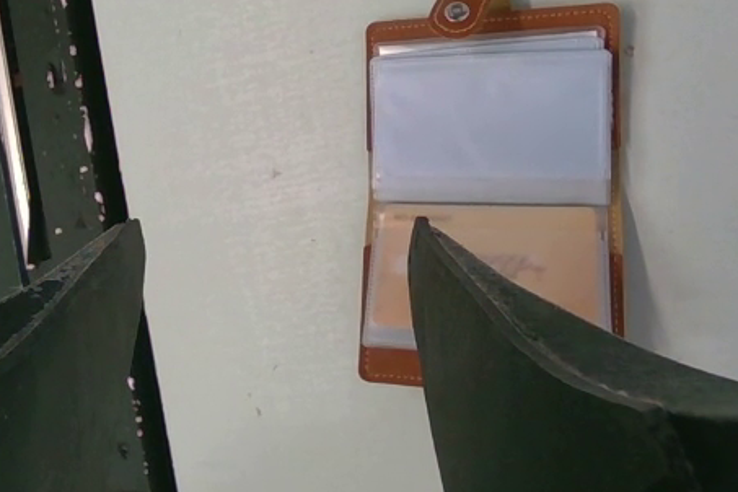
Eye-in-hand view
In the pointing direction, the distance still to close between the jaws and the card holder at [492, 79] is 128 millimetres.
